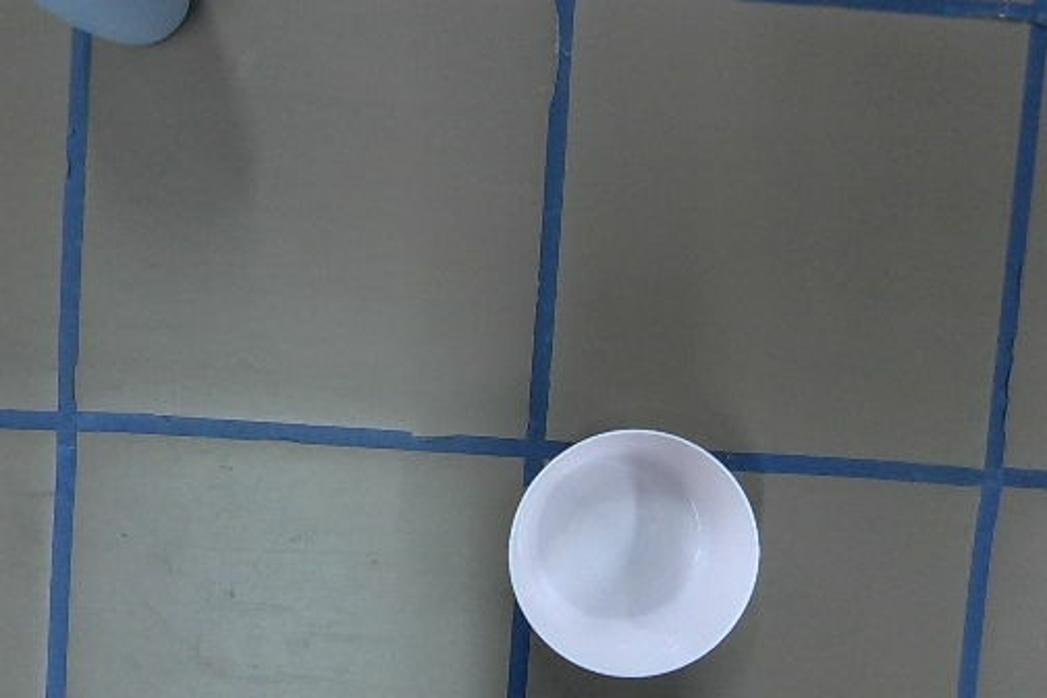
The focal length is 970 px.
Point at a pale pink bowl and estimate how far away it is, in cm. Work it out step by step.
Pixel: (632, 549)
Opposite edges: (509, 554), (761, 554)
Span in pixels = 761 - 509 = 252 px
Physical span ≈ 11.9 cm
Distance from the camera = focal length * physical span / span in pixels = 970 * 11.9 / 252 = 45.8 cm
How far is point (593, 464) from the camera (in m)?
0.50
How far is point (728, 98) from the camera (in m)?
0.49
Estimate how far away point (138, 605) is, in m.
0.51
